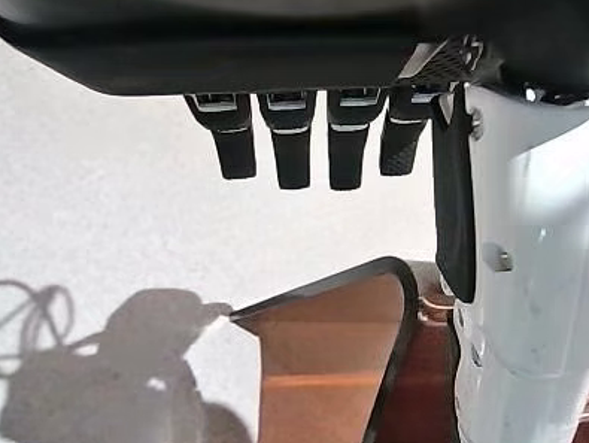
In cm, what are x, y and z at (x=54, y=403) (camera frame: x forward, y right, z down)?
(45.6, -22.3, 17.0)

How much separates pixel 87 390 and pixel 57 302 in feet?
0.305

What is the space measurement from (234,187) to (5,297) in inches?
11.05

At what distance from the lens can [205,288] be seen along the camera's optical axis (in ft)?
1.832

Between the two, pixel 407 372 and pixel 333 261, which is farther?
pixel 333 261

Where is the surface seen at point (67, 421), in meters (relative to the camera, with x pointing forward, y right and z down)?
(0.454, -0.210, 0.186)

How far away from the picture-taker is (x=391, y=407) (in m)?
0.248

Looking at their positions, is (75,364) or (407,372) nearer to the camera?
(407,372)

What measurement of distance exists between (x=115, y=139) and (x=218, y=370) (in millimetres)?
306

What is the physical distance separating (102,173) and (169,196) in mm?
79

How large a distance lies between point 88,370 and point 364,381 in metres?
0.310

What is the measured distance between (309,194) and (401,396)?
0.448 m

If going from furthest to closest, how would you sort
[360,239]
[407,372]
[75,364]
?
[360,239]
[75,364]
[407,372]

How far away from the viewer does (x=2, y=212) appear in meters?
0.511

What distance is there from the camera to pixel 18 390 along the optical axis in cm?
45.0

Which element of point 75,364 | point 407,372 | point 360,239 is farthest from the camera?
point 360,239

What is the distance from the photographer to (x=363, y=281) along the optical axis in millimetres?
286

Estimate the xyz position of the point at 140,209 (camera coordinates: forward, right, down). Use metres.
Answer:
(0.569, -0.181, -0.014)

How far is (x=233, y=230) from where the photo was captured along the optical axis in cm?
60.4

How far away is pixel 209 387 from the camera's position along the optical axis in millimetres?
514

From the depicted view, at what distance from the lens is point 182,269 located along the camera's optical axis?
55.8 centimetres

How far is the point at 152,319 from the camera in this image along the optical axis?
20.52 inches
